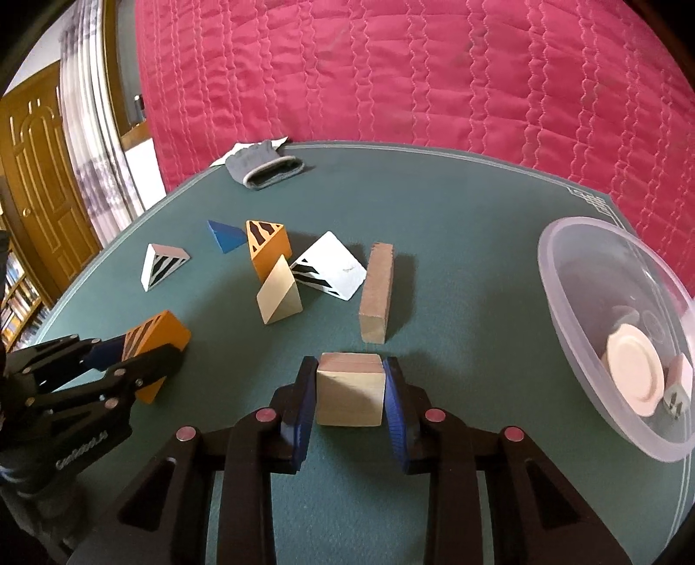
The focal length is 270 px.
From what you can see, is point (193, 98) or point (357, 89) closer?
point (357, 89)

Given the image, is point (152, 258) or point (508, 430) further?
point (152, 258)

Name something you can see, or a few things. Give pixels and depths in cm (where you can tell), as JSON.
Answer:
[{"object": "plain wooden block", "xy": [350, 389], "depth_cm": 11.0}, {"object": "clear plastic bowl", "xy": [560, 270]}]

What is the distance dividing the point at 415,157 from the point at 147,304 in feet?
1.263

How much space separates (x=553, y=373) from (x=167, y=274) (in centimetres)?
31.7

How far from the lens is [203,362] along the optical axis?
14.9cm

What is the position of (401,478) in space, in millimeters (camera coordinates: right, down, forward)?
(24, 82, 98)

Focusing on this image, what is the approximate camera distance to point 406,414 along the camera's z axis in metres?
0.078

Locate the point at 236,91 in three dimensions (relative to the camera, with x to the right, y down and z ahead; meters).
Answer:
(-0.243, -0.439, 0.419)

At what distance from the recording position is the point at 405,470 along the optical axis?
6.5 centimetres

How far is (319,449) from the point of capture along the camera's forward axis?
0.111m

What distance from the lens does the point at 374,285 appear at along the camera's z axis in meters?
0.144

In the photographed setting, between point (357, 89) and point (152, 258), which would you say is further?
point (357, 89)

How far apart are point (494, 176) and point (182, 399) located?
41.5 centimetres

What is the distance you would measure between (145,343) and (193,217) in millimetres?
228

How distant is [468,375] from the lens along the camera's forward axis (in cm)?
12.9

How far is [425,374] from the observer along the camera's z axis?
0.133m

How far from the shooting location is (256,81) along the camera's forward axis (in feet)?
1.301
